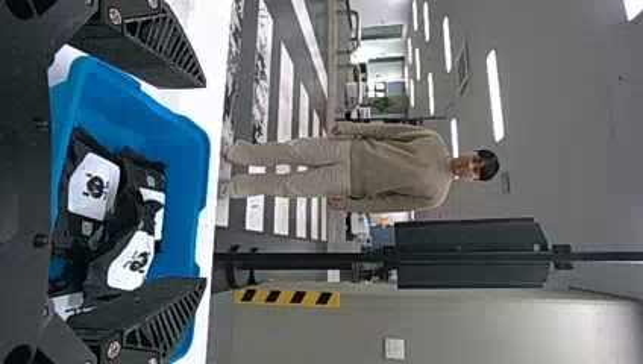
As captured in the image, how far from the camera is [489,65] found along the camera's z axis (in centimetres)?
449.5

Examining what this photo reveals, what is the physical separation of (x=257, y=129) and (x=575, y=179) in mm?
2781

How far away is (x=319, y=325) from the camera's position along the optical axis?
2.296 m

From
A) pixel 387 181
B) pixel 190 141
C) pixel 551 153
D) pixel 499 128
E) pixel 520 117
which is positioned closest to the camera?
pixel 190 141

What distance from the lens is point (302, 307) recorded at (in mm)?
2342

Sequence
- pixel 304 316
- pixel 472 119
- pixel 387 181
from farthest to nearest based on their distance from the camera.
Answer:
pixel 472 119 → pixel 304 316 → pixel 387 181

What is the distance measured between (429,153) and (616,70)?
1527 mm

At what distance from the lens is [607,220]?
2.363 m

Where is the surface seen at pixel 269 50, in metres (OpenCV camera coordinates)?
(-0.592, -1.337, 3.382)

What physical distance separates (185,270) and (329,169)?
5.497 feet

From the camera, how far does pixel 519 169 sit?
12.503 feet

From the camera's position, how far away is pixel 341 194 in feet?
6.962

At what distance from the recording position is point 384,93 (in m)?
7.148

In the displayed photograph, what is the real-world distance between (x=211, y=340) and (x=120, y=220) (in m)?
2.025

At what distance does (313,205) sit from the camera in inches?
213.63

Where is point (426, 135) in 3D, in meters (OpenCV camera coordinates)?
(0.636, -0.285, 2.091)

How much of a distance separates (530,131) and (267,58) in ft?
9.520

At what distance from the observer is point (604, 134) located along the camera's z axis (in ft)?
7.868

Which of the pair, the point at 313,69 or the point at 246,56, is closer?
the point at 246,56

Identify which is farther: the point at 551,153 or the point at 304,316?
the point at 551,153

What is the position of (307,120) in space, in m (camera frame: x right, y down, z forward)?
(-0.301, -0.921, 5.068)

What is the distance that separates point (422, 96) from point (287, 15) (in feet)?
12.068

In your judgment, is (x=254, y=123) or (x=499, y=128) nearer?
(x=254, y=123)
